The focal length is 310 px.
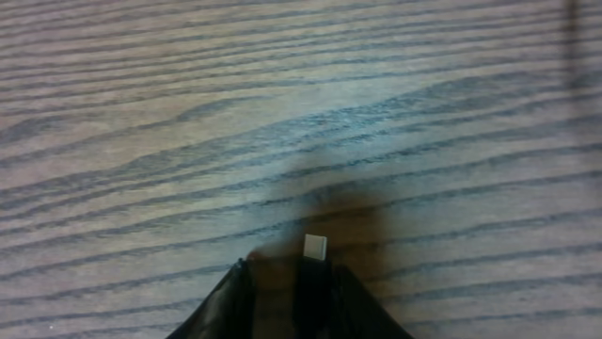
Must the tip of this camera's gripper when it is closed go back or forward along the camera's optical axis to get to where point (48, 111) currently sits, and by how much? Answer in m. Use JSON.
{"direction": "forward", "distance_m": 0.021}

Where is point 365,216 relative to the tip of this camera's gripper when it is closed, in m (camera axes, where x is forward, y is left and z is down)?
(0.005, -0.022, -0.019)

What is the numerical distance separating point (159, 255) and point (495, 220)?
0.365 ft

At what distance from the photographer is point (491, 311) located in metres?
0.09

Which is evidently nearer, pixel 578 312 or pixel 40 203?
pixel 578 312

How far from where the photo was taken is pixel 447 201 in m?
0.10

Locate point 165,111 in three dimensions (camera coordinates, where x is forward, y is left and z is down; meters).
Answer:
(0.111, 0.048, -0.020)

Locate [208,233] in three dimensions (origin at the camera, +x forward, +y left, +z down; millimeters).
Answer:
(105, 31, 22)

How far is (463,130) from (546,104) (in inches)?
1.07

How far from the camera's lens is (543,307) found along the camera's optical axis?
3.59 inches

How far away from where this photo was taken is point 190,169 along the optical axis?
107mm

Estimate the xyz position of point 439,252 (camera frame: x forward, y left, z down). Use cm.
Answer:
(9.6, -4.5, 2.7)

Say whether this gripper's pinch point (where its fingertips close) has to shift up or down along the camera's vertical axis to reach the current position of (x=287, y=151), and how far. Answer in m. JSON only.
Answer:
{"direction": "up", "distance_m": 0.041}

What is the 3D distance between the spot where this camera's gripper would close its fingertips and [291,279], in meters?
0.006

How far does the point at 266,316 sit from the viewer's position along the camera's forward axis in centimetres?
10.0

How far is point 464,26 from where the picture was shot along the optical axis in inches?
4.01

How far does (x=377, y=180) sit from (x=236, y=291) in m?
0.06

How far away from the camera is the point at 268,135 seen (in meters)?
0.11

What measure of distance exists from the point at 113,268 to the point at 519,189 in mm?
138

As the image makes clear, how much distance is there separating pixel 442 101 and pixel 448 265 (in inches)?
2.07

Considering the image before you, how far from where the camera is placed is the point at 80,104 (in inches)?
4.52

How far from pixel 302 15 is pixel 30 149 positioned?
0.374ft

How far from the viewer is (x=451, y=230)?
0.10 meters
